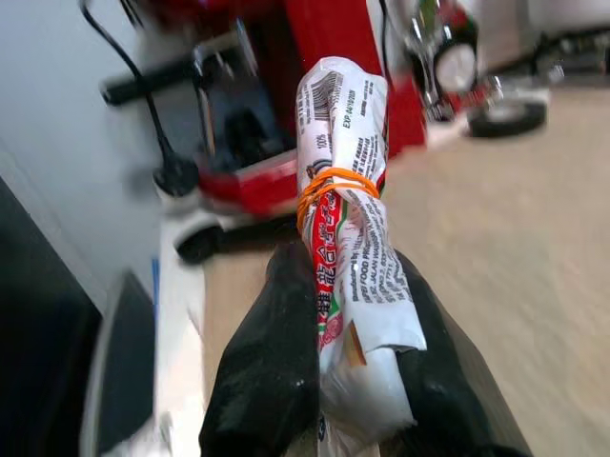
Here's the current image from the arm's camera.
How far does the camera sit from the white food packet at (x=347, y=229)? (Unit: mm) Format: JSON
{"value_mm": 83}
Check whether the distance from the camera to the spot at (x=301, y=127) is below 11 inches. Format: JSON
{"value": true}
